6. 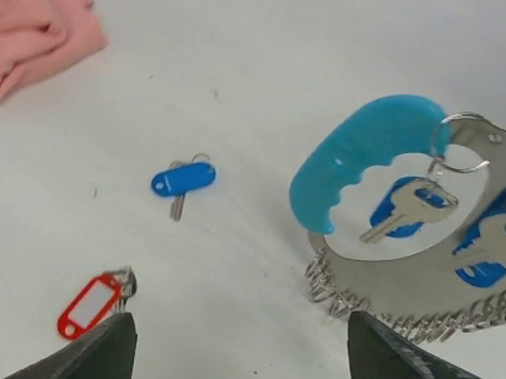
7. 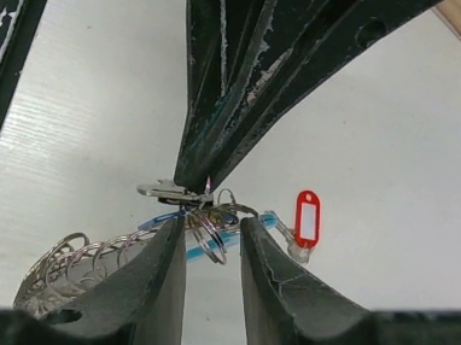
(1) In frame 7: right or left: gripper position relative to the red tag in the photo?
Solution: Left
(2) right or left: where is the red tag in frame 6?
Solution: Left
